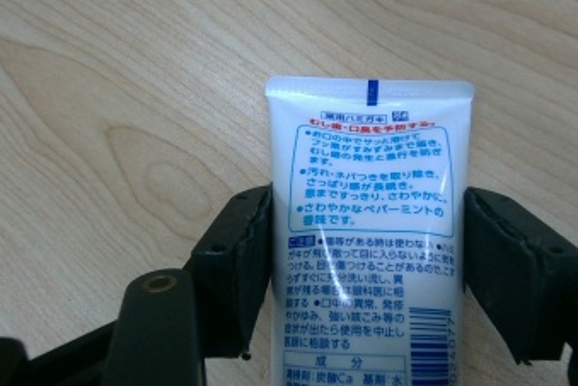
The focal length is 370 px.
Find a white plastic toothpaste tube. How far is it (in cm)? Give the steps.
Pixel: (369, 135)
Edge pixels: (275, 235), (461, 235)
Apparent size = 461 - 275 = 186 px
Actual size: about 4.0 cm
Depth = focal length * actual size / apparent size = 370 * 4.0 / 186 = 8.0 cm
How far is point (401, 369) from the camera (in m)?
0.076
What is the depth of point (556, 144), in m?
0.113
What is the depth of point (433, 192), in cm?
8.0
